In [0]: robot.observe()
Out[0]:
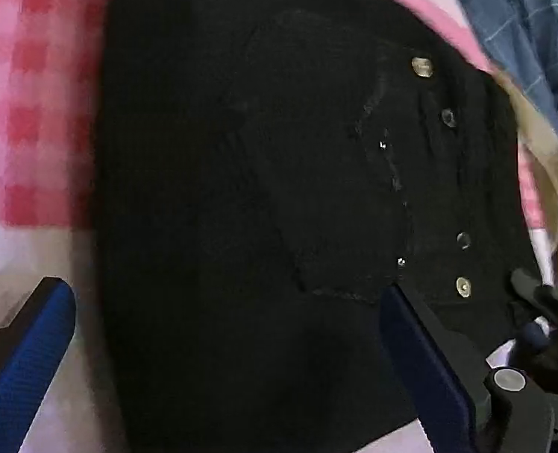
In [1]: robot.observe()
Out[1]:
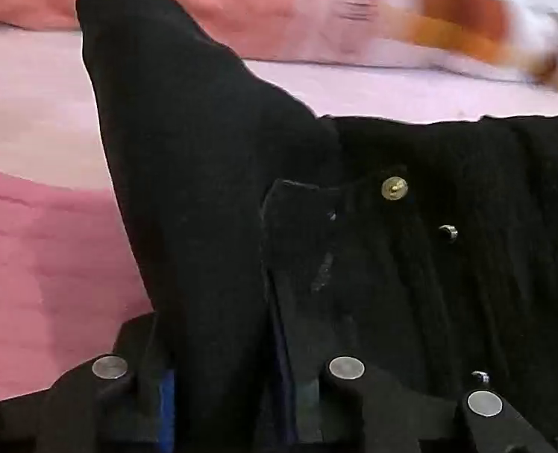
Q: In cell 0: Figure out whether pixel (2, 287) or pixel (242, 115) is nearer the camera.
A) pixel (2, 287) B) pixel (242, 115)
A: A) pixel (2, 287)
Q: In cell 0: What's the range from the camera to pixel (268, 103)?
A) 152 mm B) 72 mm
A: A) 152 mm
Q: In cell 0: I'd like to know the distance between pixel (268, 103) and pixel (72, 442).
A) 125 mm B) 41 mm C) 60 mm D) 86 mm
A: A) 125 mm
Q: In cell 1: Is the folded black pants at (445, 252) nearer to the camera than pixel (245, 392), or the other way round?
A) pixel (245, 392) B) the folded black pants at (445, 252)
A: A) pixel (245, 392)
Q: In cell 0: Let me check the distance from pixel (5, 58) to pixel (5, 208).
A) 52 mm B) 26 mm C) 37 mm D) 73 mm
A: A) 52 mm
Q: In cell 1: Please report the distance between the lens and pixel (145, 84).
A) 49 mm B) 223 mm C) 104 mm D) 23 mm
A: C) 104 mm
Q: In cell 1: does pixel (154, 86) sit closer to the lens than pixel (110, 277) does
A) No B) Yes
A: B) Yes
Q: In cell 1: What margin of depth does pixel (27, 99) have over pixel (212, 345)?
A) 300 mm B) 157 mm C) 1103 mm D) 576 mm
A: B) 157 mm
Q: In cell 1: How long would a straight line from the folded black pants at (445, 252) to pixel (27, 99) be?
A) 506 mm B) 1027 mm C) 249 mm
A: C) 249 mm
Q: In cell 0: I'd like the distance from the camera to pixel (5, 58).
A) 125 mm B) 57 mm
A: A) 125 mm
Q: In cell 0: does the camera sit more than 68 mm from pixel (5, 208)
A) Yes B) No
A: A) Yes
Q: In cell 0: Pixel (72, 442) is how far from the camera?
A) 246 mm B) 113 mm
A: B) 113 mm
